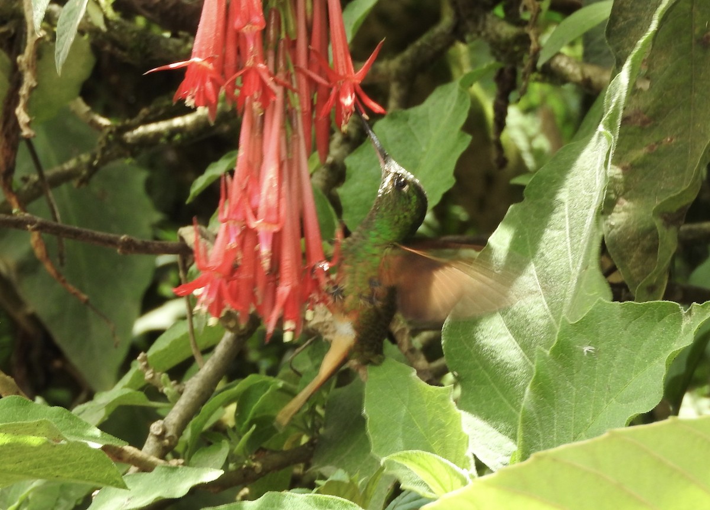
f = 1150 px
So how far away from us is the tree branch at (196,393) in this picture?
About 0.37 meters.
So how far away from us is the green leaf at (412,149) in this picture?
About 0.42 meters.
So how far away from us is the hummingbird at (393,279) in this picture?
About 0.39 meters.
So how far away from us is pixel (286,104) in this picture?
About 0.35 meters.
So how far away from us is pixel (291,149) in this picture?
About 0.35 meters.
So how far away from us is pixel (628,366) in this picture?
About 0.31 meters.
